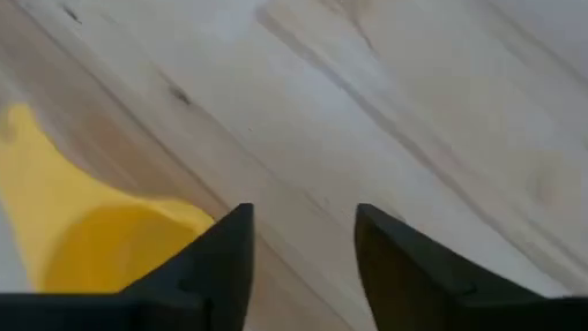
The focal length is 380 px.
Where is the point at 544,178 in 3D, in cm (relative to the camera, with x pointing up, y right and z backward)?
(-0.5, 10.8, -16.8)

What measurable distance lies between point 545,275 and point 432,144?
7.3 cm

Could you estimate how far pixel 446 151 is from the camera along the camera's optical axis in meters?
0.17

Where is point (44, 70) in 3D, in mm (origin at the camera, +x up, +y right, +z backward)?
(52, -137, -196)

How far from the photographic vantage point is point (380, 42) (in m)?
0.17

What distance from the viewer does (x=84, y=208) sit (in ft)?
0.45

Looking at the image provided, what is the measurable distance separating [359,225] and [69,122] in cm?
17.1

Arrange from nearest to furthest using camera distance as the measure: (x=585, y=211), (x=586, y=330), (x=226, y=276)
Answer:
(x=586, y=330)
(x=226, y=276)
(x=585, y=211)

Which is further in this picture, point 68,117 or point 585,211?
point 68,117

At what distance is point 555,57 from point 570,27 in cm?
1.4

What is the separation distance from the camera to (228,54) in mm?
184

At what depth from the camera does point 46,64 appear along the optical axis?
0.20 metres

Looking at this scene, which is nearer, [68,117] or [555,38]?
[555,38]

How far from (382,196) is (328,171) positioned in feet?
0.09

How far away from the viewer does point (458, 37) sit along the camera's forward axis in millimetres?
171

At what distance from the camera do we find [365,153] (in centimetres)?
17.7

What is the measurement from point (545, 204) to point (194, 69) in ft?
0.56

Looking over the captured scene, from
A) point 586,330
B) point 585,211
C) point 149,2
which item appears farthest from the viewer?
point 149,2

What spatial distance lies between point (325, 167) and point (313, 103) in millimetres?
31

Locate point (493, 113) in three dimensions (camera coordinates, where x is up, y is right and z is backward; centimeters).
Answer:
(2.3, 8.8, -17.0)

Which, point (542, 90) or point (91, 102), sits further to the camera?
point (91, 102)

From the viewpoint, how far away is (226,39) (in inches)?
7.23

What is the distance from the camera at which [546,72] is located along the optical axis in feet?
0.55
